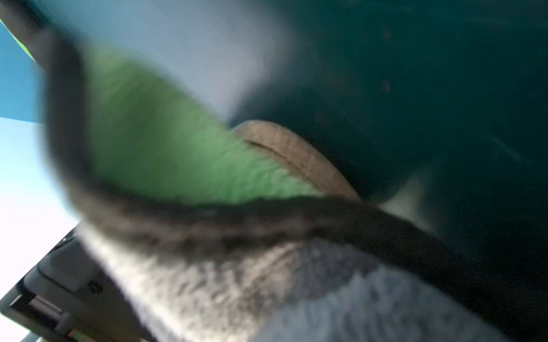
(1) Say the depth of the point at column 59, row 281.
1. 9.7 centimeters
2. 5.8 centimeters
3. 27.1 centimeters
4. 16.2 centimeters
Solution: 4
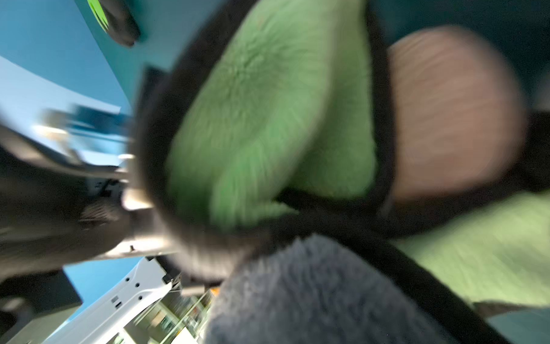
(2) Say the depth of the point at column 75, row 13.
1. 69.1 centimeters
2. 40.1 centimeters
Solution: 2
